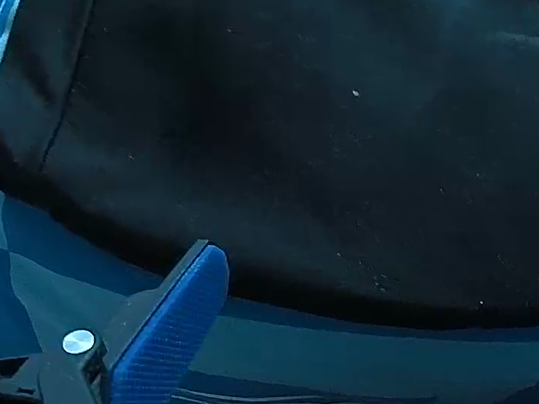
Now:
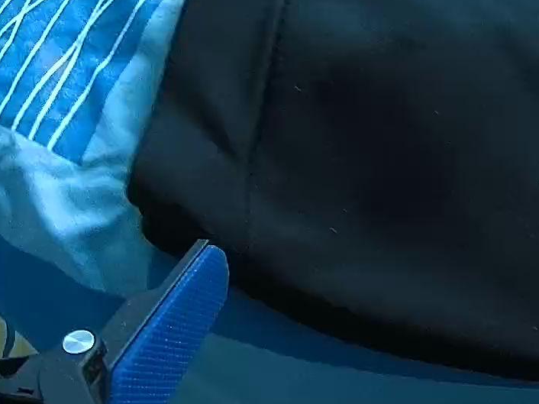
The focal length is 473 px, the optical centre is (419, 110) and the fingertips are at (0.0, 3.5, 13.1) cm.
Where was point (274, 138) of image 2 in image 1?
[92, 83]
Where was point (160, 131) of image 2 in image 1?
out of view
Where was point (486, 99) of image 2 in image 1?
[294, 15]
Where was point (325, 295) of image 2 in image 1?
[110, 217]
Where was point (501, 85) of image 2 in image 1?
[312, 0]
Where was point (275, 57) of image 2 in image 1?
[93, 8]
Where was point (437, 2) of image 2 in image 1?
out of view
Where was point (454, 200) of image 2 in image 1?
[249, 120]
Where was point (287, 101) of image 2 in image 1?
[97, 45]
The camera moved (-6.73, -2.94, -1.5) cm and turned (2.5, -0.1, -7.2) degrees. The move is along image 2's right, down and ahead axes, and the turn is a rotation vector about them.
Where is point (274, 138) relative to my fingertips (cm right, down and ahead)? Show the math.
Match in image 1: (92, 83)
Lens distortion: too large to triangulate
Depth ≈ 15.2 cm
Right of the camera = (x − centre x) × depth ÷ focal length = (274 − 419) × 15.2 ÷ 473 = -4.7 cm
Down from the camera = (y − centre y) × depth ÷ focal length = (138 − 110) × 15.2 ÷ 473 = 0.9 cm
From the fingertips = (right, down, depth) − fingertips = (-4.7, 0.9, 15.2) − (0.0, 3.5, 13.1) = (-4.7, -2.6, 2.1) cm
Between the fingers? no
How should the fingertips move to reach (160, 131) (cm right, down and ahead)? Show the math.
Match in image 1: out of view, so can't triangulate
Depth ≈ 13.5 cm
Right of the camera ≈ -8.3 cm
Down from the camera ≈ 0.7 cm
From the fingertips = (right, down, depth) − fingertips = (-8.3, 0.7, 13.5) − (0.0, 3.5, 13.1) = (-8.3, -2.8, 0.4) cm
Between the fingers? no
